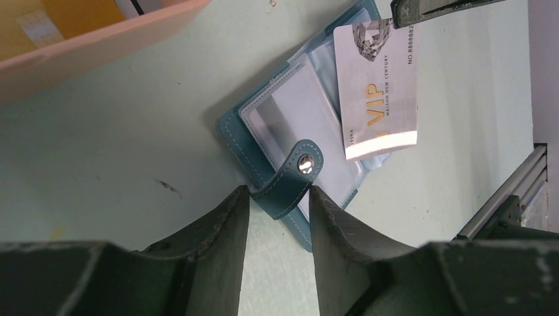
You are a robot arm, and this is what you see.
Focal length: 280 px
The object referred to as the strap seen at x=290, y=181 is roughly 4.1 centimeters long.
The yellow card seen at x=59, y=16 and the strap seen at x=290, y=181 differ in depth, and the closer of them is the yellow card.
